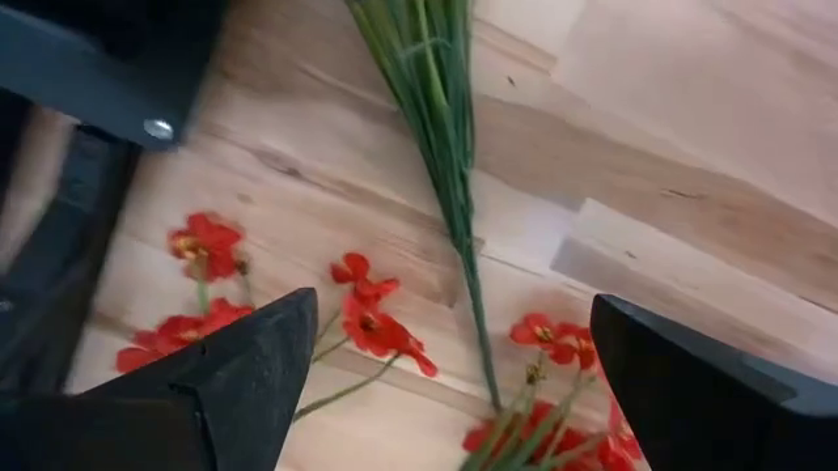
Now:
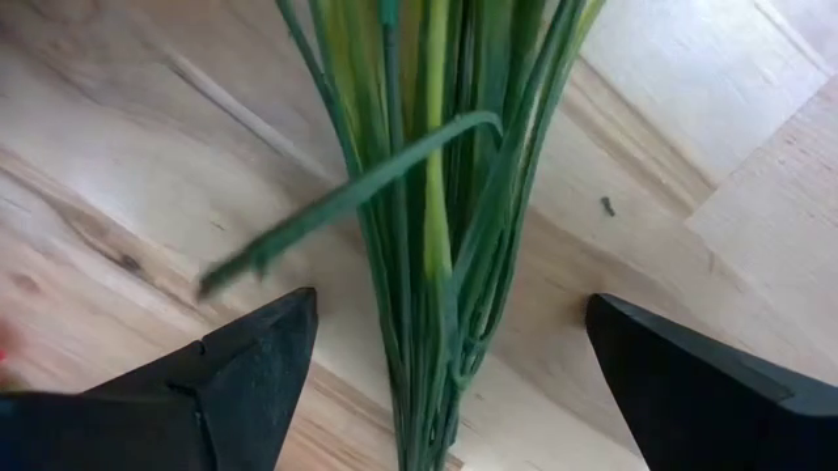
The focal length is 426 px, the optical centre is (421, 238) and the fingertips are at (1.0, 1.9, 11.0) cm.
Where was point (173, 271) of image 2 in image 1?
[318, 171]
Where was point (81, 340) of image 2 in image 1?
[277, 224]
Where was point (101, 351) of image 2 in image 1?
[288, 228]
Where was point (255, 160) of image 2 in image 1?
[350, 104]
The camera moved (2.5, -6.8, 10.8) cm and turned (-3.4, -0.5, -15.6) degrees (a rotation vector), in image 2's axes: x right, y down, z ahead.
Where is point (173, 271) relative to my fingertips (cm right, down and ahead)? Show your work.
In image 1: (318, 171)
Lens distortion: small
Corrected for the turn = (318, 171) rotated by (3.4, 0.5, 15.6) degrees = (346, 120)
Parallax in x = 346 - 173 = 173 px
Pixels from centre = 346 - 421 = -75 px
Depth = (focal length * move right - pixels from centre * move ahead) / parallax = (426 * 2.5 - (-75) * 10.8) / 173 = (1065 - (-810)) / 173 = 1875 / 173 = 10.8 cm
Right of the camera = (x - centre x) * depth / focal length = (173 - 421) * 10.8 / 426 = -6.3 cm
Down from the camera = (y - centre y) * depth / focal length = (271 - 238) * 10.8 / 426 = 0.8 cm
From the fingertips = (right, down, depth) - fingertips = (-6.3, 0.8, 10.8) - (1.0, 1.9, 11.0) = (-7.3, -1.1, -0.2) cm
Is that point where the fingertips would close? no
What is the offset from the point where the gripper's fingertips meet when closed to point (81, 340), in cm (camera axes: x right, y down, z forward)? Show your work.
In image 1: (277, 224)
Lens distortion: small
Corrected for the turn = (277, 224) rotated by (3.4, 0.5, 15.6) degrees = (293, 161)
Parallax in x = 293 - 81 = 212 px
Pixels from centre = 293 - 421 = -128 px
Depth = (focal length * move right - pixels from centre * move ahead) / parallax = (426 * 2.5 - (-128) * 10.8) / 212 = (1065 - (-1382.4)) / 212 = 2447.4 / 212 = 11.5 cm
Right of the camera = (x - centre x) * depth / focal length = (81 - 421) * 11.5 / 426 = -9.2 cm
Down from the camera = (y - centre y) * depth / focal length = (340 - 238) * 11.5 / 426 = 2.8 cm
From the fingertips = (right, down, depth) - fingertips = (-9.2, 2.8, 11.5) - (1.0, 1.9, 11.0) = (-10.2, 0.9, 0.5) cm
Is that point where the fingertips would close? no
